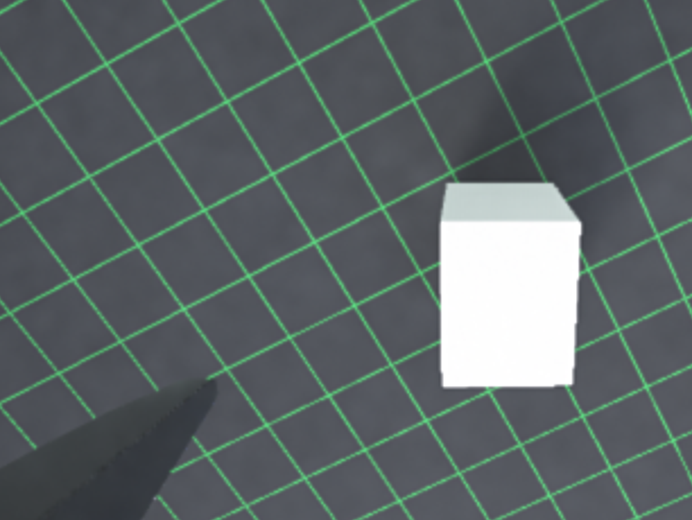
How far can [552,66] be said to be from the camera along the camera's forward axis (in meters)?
0.152

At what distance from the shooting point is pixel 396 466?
0.204m

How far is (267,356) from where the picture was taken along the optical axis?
0.198 m

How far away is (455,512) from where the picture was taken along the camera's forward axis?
205mm

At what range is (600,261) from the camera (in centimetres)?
16.7

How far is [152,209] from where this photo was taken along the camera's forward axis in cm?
18.9

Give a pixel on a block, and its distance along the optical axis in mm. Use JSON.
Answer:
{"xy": [507, 286], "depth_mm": 129}

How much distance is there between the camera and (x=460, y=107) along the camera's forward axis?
0.161 meters
